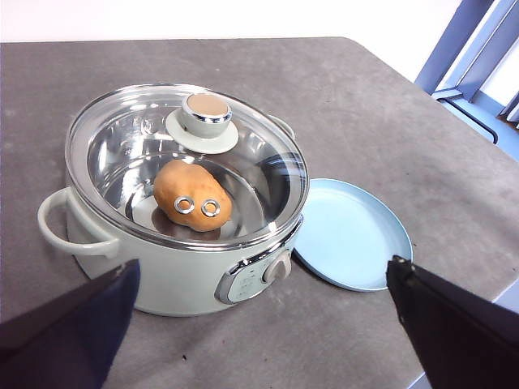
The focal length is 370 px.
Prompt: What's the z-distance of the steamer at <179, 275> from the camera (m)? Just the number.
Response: 0.315

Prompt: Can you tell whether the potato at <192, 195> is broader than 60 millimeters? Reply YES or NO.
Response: YES.

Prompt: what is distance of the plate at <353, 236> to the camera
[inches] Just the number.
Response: 21.5

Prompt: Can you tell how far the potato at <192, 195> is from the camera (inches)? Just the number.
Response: 15.1

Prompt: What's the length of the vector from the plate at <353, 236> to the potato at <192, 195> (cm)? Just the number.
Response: 26.9

